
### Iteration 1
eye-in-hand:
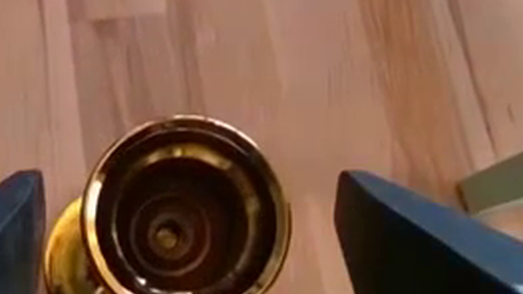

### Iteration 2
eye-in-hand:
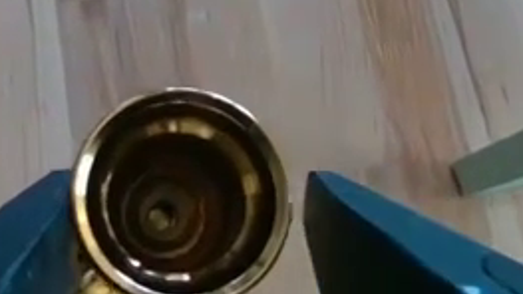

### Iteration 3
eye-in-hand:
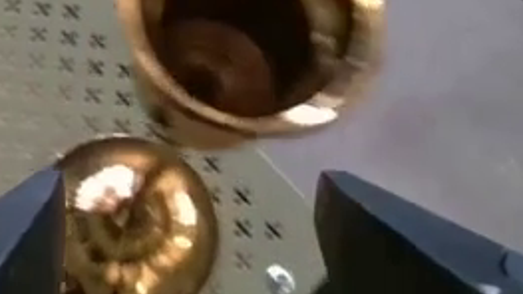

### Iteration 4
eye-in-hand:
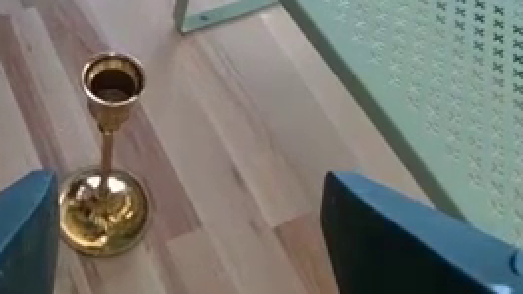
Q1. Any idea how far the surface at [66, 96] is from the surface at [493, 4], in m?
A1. 0.296

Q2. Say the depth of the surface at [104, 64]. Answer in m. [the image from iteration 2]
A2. 0.258

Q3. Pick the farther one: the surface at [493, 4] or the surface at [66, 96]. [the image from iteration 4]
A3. surface at [66, 96]

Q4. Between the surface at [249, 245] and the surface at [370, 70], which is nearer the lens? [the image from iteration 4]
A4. surface at [370, 70]

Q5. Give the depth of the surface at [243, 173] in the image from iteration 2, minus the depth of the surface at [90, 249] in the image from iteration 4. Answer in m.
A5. -0.317

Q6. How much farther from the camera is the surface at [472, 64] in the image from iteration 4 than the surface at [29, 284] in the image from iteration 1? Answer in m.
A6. 0.284

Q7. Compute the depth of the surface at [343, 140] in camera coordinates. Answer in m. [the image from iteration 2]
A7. 0.280

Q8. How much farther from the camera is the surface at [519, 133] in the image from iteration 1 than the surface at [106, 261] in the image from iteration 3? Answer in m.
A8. 0.111

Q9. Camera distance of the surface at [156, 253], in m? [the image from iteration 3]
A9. 0.204

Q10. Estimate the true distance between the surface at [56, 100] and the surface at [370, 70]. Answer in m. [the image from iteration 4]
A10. 0.241

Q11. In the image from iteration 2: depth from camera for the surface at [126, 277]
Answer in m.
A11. 0.092

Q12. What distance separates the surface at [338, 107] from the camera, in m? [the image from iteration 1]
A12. 0.290

